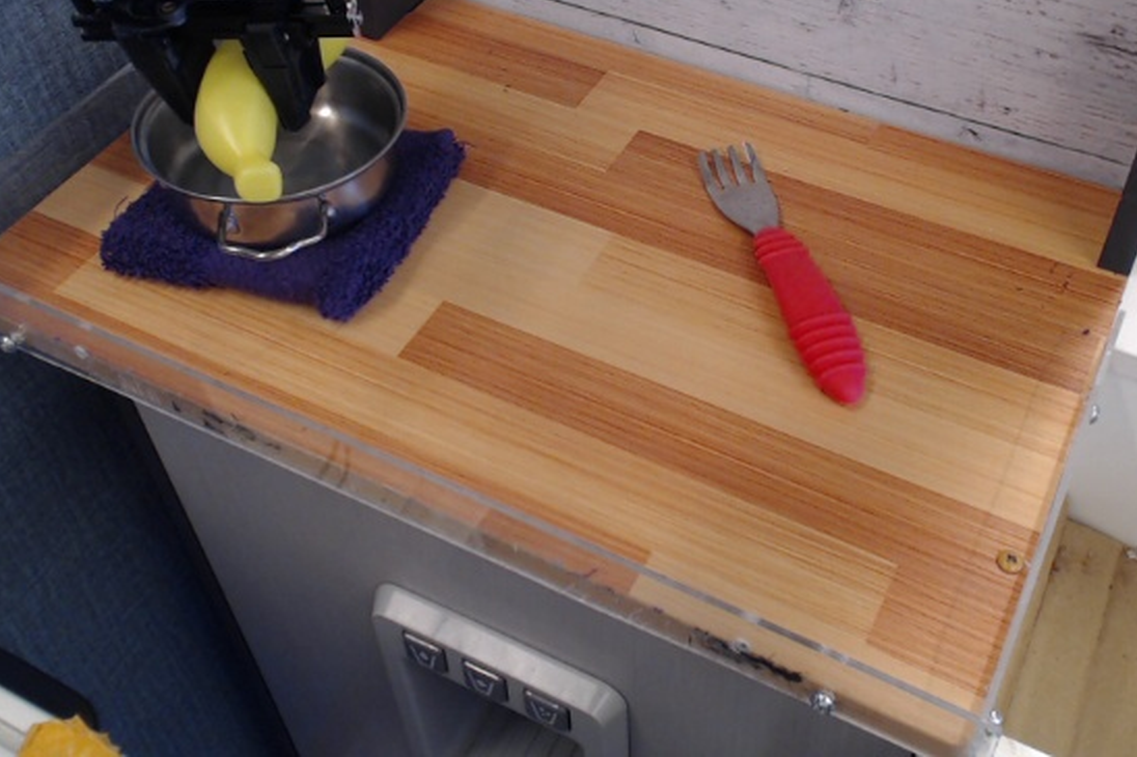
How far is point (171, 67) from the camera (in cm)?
44.0
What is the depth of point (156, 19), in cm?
43.3
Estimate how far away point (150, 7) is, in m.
0.434
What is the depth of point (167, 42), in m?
0.434
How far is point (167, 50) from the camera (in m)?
0.437
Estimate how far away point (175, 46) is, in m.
0.443
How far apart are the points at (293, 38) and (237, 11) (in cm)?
2.2
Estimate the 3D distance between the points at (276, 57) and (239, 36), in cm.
1.9
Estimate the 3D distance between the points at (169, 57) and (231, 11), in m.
0.029
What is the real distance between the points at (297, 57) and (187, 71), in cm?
4.8
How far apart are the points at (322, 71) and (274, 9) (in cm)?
4.5
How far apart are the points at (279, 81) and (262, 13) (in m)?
0.026
